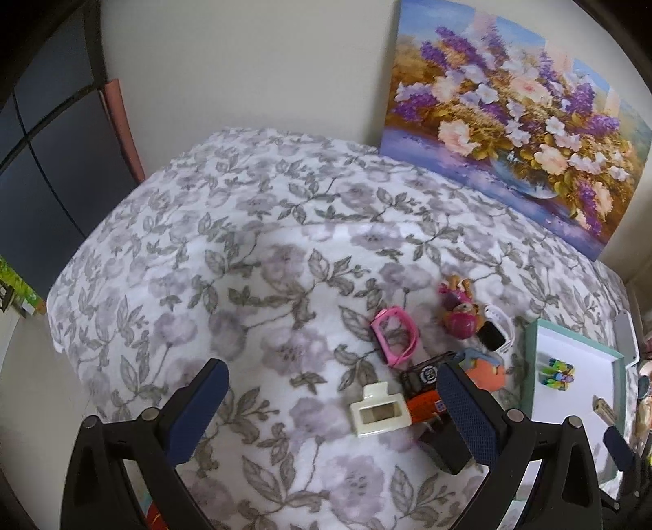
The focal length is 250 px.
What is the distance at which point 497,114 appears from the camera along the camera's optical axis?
300mm

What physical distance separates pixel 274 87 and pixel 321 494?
79.6 centimetres

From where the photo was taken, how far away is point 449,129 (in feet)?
1.222

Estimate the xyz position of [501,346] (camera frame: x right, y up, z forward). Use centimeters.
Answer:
(20.1, -7.0, 23.9)

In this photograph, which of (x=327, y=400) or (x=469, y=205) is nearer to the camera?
(x=327, y=400)

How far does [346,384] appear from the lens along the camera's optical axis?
0.240 metres

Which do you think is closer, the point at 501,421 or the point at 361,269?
the point at 501,421

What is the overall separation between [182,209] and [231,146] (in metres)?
0.245

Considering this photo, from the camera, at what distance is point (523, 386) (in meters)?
0.226

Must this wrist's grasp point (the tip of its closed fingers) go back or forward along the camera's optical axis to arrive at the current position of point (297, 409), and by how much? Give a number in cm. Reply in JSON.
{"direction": "forward", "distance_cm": 9.4}

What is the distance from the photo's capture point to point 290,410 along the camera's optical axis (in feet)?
0.735

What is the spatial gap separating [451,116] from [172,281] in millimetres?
554

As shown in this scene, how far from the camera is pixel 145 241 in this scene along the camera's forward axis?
34.7 cm

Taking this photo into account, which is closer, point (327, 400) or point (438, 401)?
point (438, 401)

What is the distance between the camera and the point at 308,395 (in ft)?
0.764

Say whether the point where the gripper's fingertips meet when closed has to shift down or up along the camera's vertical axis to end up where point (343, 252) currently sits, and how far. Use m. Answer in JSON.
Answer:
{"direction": "up", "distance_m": 0.081}

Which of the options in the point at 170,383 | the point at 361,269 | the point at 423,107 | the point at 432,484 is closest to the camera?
the point at 432,484

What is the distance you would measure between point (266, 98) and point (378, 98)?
30.6 cm

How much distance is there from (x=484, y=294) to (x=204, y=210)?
1.515 ft

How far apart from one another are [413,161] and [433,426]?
48.0 cm

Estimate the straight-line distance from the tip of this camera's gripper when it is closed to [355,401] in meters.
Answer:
0.130

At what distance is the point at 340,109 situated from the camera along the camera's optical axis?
1.589 feet

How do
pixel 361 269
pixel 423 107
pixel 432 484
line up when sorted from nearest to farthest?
pixel 432 484 → pixel 361 269 → pixel 423 107

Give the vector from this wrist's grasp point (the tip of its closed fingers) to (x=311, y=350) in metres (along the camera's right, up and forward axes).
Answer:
(-0.019, -0.033, 0.128)

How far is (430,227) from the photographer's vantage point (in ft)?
1.123

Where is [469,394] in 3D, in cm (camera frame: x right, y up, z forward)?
(5.3, -4.1, 7.8)

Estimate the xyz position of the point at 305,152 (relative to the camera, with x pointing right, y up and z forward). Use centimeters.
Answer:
(-5.4, 28.8, 48.0)
